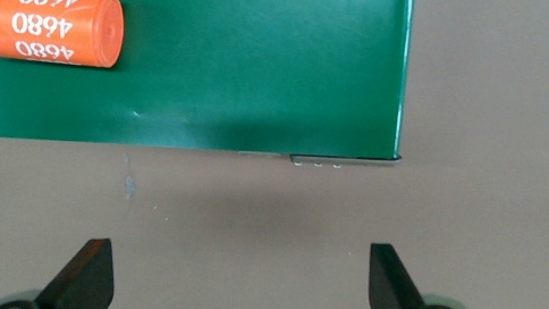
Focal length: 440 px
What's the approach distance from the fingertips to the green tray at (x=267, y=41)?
Estimated 0.145 m.
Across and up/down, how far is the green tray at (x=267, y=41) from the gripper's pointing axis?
It's 0.007 m to the right and 0.079 m up.
